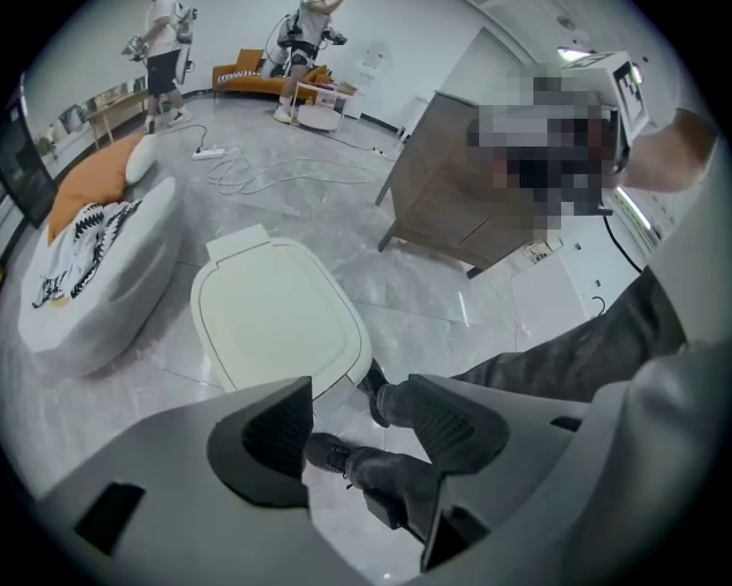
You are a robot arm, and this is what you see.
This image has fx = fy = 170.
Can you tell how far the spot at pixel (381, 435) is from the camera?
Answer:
0.551 meters
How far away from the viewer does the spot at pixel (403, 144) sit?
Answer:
2.190 meters
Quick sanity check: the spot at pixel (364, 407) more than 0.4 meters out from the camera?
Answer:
yes
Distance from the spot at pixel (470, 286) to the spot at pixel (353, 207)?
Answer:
0.983 meters
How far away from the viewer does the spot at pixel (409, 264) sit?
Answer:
0.983 meters
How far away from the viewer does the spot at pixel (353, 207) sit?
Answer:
1.013 meters
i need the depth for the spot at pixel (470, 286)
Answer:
1.166 meters
